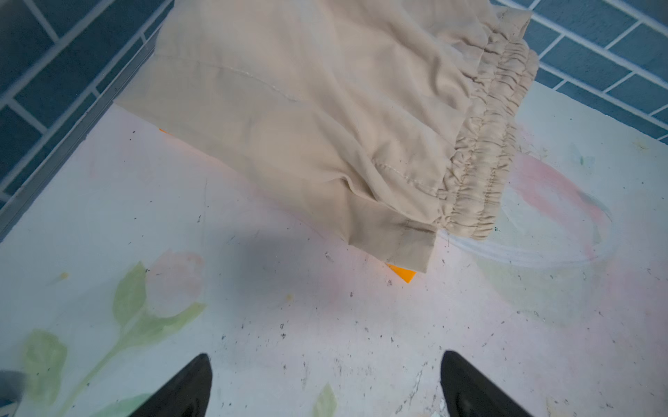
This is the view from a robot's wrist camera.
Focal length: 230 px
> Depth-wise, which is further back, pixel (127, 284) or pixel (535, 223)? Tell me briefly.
It would be pixel (535, 223).
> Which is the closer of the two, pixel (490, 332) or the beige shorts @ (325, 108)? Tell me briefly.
The beige shorts @ (325, 108) is in front.
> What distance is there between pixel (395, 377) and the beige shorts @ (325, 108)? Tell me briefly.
roughly 8.0 in
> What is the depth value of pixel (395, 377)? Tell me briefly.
Pixel (395, 377) sits about 7.4 in away.
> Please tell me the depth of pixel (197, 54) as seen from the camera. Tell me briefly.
About 6.4 in from the camera.
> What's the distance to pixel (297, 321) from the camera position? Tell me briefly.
Its depth is about 7.2 in.
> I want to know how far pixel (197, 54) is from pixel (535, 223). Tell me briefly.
14.5 in or so.
